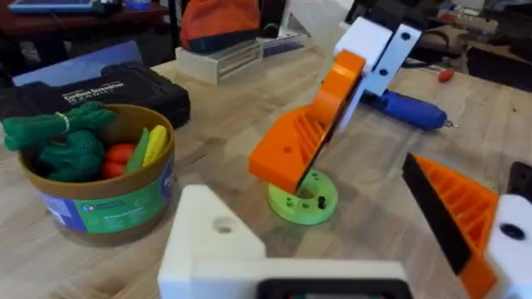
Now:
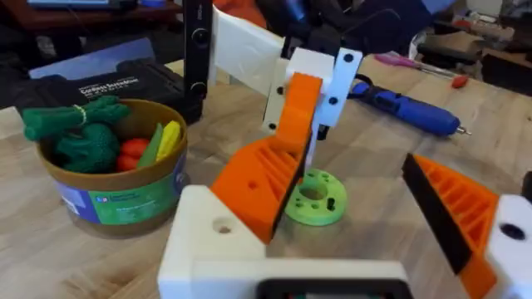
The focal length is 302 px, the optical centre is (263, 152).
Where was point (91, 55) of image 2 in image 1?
[75, 60]
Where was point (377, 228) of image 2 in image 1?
[368, 225]
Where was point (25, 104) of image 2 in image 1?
[6, 113]
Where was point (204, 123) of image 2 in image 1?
[191, 126]
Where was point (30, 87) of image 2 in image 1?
[12, 95]
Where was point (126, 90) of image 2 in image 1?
[112, 95]
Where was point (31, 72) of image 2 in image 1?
[14, 79]
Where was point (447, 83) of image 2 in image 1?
[433, 77]
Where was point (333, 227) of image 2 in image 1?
[324, 225]
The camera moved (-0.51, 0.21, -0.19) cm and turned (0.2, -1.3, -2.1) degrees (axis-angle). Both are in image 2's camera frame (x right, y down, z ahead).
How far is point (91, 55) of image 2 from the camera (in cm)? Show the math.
Match in image 1: (75, 60)
Lens distortion: small
With the camera's turn undone = (75, 60) rotated by (-0.2, 1.3, 2.1) degrees = (88, 56)
Shift in x = 88 - 91 = -3 px, too small to triangulate
Depth ≈ 138.3 cm
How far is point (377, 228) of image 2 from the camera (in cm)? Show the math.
Match in image 1: (368, 225)
Lens distortion: small
With the camera's turn undone = (368, 225) rotated by (-0.2, 1.3, 2.1) degrees = (373, 231)
Shift in x = 373 - 377 = -4 px, too small to triangulate
Depth ≈ 37.0 cm
